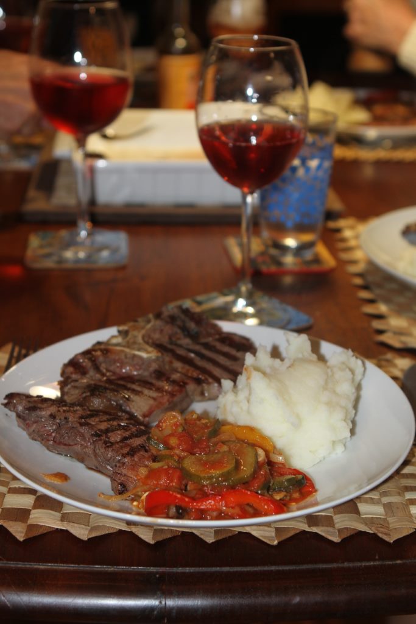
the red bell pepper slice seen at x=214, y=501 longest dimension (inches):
2.9
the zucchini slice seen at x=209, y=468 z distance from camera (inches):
24.8
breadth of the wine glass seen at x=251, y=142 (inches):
2.9
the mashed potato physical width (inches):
3.1
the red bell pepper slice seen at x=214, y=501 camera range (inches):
24.4
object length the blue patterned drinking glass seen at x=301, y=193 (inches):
5.1
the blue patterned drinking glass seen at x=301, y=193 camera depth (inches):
38.5
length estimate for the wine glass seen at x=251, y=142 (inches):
8.4
